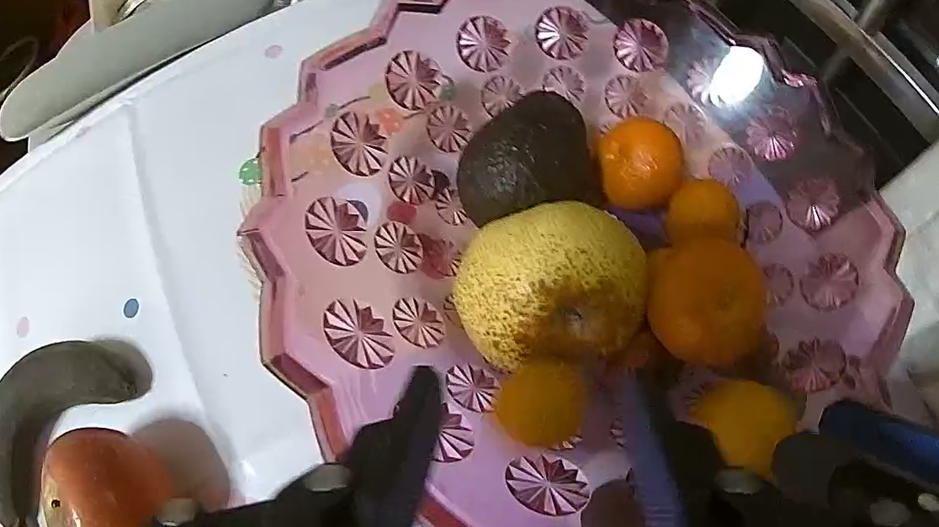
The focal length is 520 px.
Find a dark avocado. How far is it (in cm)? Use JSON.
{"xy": [522, 155], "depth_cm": 20.3}
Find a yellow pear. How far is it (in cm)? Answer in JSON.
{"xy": [544, 276], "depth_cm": 16.5}
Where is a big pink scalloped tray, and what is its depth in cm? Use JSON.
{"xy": [326, 151], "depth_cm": 19.4}
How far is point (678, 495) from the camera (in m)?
0.075
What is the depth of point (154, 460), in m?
0.161
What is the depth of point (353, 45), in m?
0.204
